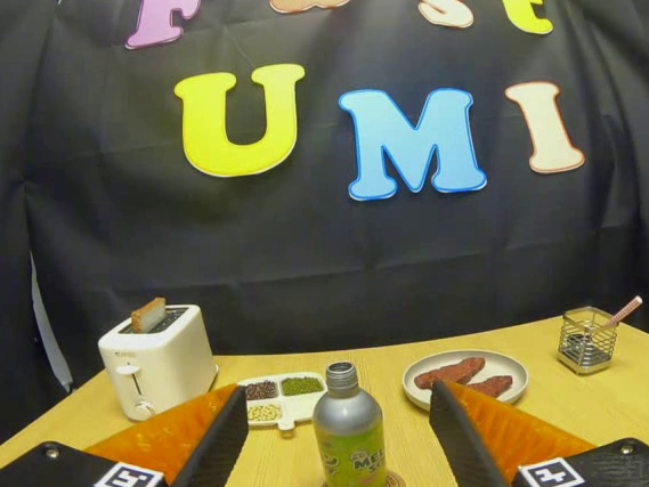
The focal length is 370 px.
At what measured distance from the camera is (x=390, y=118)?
806mm

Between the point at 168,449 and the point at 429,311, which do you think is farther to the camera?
the point at 429,311

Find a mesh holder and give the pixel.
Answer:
[587, 340]

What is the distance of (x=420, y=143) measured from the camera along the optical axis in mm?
809

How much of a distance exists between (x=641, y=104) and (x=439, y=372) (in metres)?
0.984

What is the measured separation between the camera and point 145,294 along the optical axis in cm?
78.6

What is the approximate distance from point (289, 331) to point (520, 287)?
0.567 m

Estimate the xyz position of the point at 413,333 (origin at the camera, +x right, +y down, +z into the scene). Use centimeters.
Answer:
(20.2, 23.6, 81.4)

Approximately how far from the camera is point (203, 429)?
10.4 centimetres

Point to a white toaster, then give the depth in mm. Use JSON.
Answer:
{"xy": [157, 359], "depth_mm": 426}

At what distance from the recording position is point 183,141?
778mm

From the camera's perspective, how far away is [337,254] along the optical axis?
2.629ft

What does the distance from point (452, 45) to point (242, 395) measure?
3.352 feet

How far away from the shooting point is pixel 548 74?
0.819 m

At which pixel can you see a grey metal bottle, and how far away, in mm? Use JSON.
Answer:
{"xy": [349, 433], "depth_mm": 250}

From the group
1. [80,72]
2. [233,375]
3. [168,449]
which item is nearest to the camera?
[168,449]

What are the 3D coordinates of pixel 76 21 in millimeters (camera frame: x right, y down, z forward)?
(-761, -767, 735)

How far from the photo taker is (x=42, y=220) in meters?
0.752

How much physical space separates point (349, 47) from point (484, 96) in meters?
0.366

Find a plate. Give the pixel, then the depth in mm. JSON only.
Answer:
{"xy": [509, 367], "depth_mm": 501}

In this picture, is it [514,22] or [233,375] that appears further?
[514,22]
